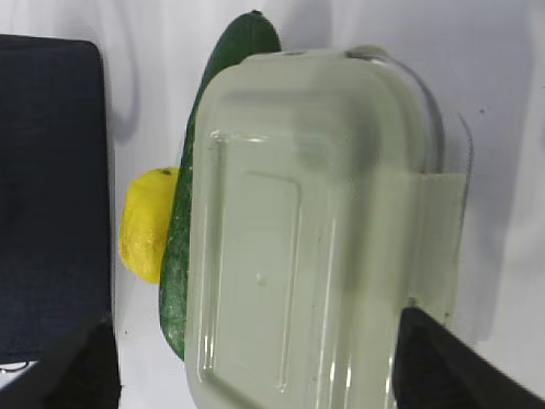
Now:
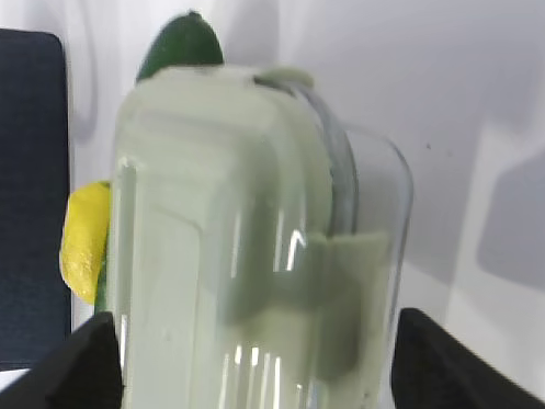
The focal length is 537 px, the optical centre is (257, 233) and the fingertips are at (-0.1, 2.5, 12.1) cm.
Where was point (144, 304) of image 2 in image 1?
[234, 256]
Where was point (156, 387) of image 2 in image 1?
[251, 327]
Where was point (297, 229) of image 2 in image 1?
[398, 171]
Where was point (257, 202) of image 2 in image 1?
[357, 153]
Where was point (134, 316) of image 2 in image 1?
[223, 267]
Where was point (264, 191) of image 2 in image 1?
[364, 143]
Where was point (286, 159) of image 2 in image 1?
[386, 115]
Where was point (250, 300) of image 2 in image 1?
[352, 235]
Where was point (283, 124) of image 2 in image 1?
[382, 86]
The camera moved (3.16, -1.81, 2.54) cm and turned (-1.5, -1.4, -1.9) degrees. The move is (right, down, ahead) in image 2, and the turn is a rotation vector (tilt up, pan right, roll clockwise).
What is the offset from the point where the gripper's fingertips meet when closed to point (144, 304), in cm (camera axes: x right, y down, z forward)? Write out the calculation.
Match in image 1: (234, 256)
Lens distortion: small
Without the rotation = (234, 256) rotated by (1.5, 1.4, 1.9) degrees = (247, 241)
Shift in x = 247 − 144 = 103 px
Pixels from centre = 247 − 257 = -10 px
Depth = (focal length × move right − pixels from centre × move ahead) ÷ shift = (537 × 3.16 − (-10) × 2.54) ÷ 103 = (1696.92 − (-25.4)) ÷ 103 = 1722.32 ÷ 103 = 16.7 cm
Right of the camera = (x − centre x) × depth ÷ focal length = (144 − 257) × 16.7 ÷ 537 = -3.5 cm
Down from the camera = (y − centre y) × depth ÷ focal length = (304 − 233) × 16.7 ÷ 537 = 2.2 cm
From the fingertips = (right, down, depth) − fingertips = (-3.5, 2.2, 16.7) − (-0.1, 2.5, 12.1) = (-3.4, -0.3, 4.6) cm
Between the fingers? no
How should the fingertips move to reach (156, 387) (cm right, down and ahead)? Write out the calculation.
Match in image 1: (251, 327)
Lens distortion: small
Without the rotation = (251, 327) rotated by (1.5, 1.4, 1.9) degrees = (261, 313)
Shift in x = 261 − 156 = 105 px
Pixels from centre = 261 − 257 = 4 px
Depth = (focal length × move right − pixels from centre × move ahead) ÷ shift = (537 × 3.16 − 4 × 2.54) ÷ 105 = (1696.92 − 10.16) ÷ 105 = 1686.76 ÷ 105 = 16.1 cm
Right of the camera = (x − centre x) × depth ÷ focal length = (156 − 257) × 16.1 ÷ 537 = -3.0 cm
Down from the camera = (y − centre y) × depth ÷ focal length = (387 − 233) × 16.1 ÷ 537 = 4.6 cm
From the fingertips = (right, down, depth) − fingertips = (-3.0, 4.6, 16.1) − (-0.1, 2.5, 12.1) = (-2.9, 2.1, 4.0) cm
Between the fingers? no
